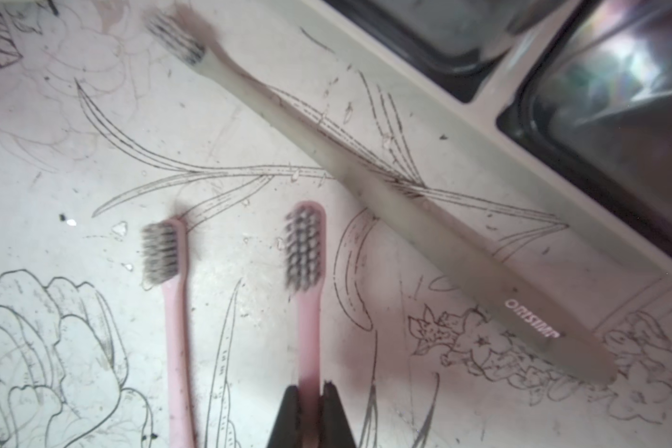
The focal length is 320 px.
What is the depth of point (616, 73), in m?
0.07
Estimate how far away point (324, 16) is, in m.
0.09
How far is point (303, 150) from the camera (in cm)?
10.9
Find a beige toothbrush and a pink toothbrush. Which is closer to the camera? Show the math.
Beige toothbrush: pixel (377, 184), depth ~ 10.6 cm
Pink toothbrush: pixel (305, 258), depth ~ 8.3 cm
Comparison: 8.3 < 10.6
Answer: pink toothbrush
